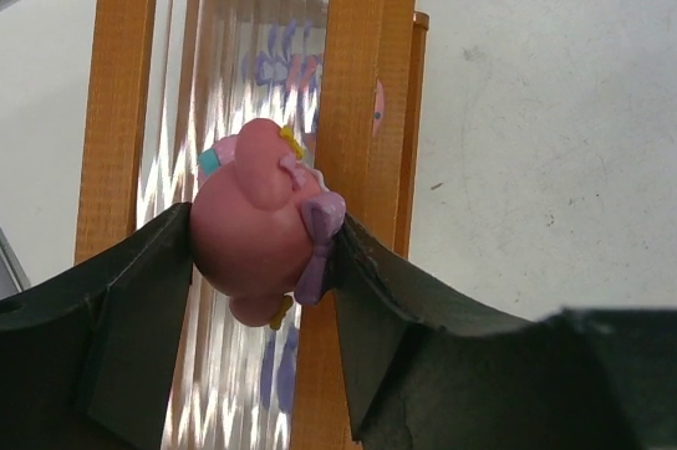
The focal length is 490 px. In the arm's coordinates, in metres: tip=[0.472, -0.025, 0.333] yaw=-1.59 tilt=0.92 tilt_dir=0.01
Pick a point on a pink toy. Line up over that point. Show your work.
Pink toy: at (268, 219)
Going straight down, the gripper lands at: (260, 219)
Error right in the image ≈ 0.003 m
Error up in the image ≈ 0.001 m
Image right, in the arm's axes = (cos(yaw), sin(yaw)) = (cos(-1.59), sin(-1.59)) = (-0.019, -1.000)
Image up, in the arm's axes = (-sin(yaw), cos(yaw)) = (1.000, -0.019)
Move = error right × image right + error up × image up = 0.003 × (-0.019, -1.000) + 0.001 × (1.000, -0.019) = (0.001, -0.003) m
Goal = tip + move = (0.472, -0.025) + (0.001, -0.003) = (0.473, -0.028) m
Length of the move = √(0.001² + (-0.003)²) = 0.003 m
Already lined up (within 0.02 m)? 0.003 < 0.02, so yes
